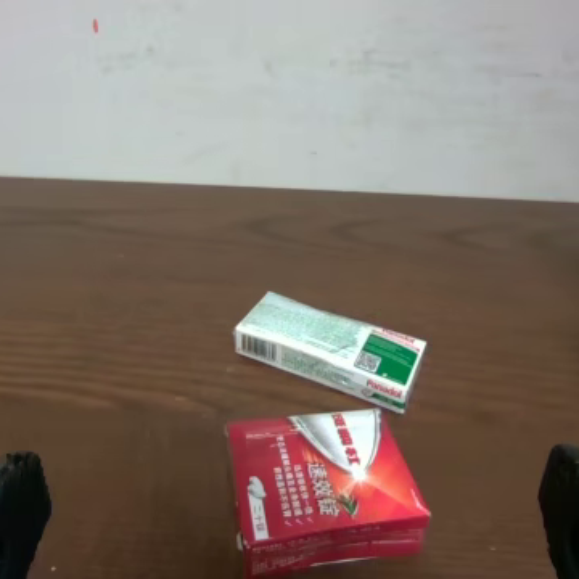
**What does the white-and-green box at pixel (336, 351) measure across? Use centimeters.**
4.6 centimeters

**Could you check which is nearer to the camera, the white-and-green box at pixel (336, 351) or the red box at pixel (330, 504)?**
the red box

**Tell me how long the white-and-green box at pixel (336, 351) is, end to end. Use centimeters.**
11.6 centimeters

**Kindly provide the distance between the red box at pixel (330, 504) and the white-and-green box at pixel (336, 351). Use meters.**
0.114 meters

